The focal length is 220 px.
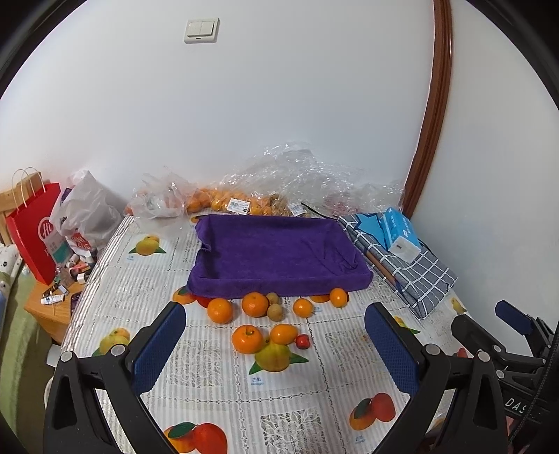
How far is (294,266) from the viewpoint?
437 mm

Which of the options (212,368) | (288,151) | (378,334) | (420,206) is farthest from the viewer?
(420,206)

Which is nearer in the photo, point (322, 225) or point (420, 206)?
point (322, 225)

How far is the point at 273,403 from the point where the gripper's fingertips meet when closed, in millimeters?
196

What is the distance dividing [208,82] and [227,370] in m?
0.653

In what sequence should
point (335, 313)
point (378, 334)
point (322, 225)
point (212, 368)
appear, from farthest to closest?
point (322, 225)
point (335, 313)
point (212, 368)
point (378, 334)

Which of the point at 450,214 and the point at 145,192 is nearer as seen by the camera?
the point at 145,192

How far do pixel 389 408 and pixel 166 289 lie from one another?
0.415 m

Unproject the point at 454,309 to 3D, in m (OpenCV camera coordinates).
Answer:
(0.453, 0.170, 0.385)

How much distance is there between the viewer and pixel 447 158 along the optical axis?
54.1cm

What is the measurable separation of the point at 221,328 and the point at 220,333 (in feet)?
0.034

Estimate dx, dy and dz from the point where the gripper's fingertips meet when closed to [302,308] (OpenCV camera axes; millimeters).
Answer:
(44, 72, 204)

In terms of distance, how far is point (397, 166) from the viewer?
680 mm

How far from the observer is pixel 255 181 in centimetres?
60.2

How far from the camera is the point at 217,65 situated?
0.419 meters

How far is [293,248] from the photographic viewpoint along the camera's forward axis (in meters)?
0.487

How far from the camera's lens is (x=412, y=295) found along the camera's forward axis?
0.373m

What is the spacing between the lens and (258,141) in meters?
0.574

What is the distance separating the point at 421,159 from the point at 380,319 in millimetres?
812

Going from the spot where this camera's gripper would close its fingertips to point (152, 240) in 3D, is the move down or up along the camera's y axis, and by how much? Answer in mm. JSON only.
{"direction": "up", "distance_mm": 40}

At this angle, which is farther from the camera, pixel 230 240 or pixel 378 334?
pixel 230 240

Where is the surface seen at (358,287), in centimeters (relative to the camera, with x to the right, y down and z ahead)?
(16.8, 9.1, 40.6)

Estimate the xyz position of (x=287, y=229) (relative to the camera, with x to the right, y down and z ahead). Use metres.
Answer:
(0.028, -0.032, 0.535)

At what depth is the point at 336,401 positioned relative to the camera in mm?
229

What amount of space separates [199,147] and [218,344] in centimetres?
52.0

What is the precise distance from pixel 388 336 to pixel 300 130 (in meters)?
0.617

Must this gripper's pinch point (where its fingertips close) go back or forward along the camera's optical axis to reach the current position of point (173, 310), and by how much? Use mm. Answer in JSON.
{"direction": "back", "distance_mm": 37}
